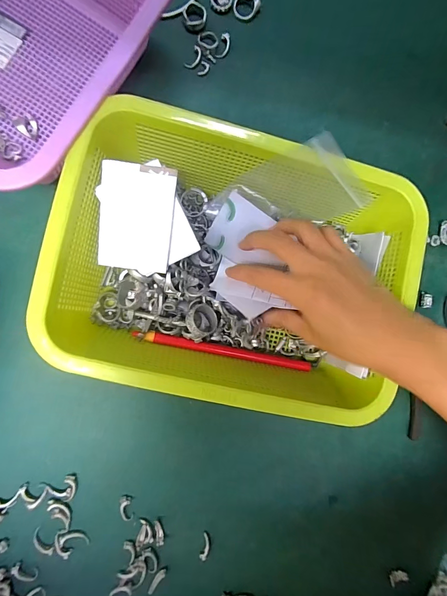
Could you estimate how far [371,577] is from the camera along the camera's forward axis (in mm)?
312

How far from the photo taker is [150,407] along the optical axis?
0.29 meters

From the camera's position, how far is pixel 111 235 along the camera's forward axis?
0.25 metres

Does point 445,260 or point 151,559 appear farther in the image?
point 445,260

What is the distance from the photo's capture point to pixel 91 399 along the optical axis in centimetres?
28.7

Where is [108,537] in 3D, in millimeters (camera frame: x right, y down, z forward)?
(-98, 205, 276)

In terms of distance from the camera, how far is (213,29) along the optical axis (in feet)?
1.01

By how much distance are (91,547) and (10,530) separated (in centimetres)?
6.7

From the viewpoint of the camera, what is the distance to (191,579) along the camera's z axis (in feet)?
0.92

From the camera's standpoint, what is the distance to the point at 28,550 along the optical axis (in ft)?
0.87

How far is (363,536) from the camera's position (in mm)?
311

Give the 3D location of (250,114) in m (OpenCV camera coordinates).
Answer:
(0.027, -0.179, 0.314)

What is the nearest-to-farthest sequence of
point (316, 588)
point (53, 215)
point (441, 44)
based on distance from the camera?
point (53, 215)
point (316, 588)
point (441, 44)

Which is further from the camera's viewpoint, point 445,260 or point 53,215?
point 445,260

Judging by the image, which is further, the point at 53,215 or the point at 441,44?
the point at 441,44

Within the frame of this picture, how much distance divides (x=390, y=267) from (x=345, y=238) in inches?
1.89

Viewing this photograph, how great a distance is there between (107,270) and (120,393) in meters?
0.11

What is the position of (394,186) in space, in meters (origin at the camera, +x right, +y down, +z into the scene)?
(0.132, -0.086, 0.250)

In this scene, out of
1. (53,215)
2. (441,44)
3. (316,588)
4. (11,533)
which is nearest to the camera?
(53,215)

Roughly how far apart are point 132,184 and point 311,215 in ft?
0.52

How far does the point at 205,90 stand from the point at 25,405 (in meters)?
0.33

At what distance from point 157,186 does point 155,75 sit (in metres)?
0.14

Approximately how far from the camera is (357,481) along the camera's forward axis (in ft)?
1.03
